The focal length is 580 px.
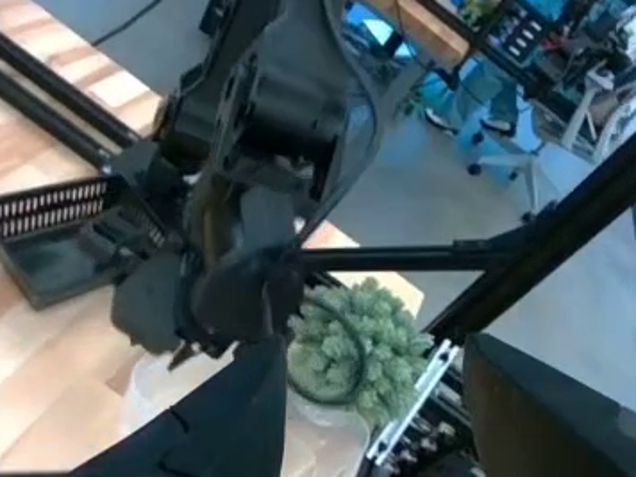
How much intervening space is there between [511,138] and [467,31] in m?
1.855

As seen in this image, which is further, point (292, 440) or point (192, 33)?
point (192, 33)

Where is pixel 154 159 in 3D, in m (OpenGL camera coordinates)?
(-0.188, 0.090, -0.669)

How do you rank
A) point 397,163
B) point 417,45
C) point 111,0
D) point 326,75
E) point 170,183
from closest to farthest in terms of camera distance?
1. point 326,75
2. point 170,183
3. point 417,45
4. point 111,0
5. point 397,163

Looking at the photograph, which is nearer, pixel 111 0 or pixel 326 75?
pixel 326 75

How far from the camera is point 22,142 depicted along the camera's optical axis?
0.659 m

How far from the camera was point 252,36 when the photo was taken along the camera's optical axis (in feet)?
1.787

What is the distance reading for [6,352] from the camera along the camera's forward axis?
1.628 ft

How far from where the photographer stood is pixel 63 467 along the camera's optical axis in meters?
0.458

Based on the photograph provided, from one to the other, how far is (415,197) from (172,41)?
1.313m

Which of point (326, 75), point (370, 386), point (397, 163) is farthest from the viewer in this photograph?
point (397, 163)

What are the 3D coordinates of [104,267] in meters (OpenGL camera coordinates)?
(-0.221, -0.030, -0.598)

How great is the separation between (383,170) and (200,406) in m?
2.812

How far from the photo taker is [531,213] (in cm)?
323.4

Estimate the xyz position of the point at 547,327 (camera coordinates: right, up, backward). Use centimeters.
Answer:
(108.5, -42.3, -270.7)

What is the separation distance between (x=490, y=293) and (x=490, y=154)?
3081mm

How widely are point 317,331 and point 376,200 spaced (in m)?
2.116

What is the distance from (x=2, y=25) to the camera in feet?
2.520

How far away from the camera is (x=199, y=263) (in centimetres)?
39.1

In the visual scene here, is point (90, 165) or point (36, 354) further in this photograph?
point (90, 165)

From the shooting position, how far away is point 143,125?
2.572 ft

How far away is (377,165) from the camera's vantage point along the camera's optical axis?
285.5 cm

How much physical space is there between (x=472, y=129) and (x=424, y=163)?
66.9cm
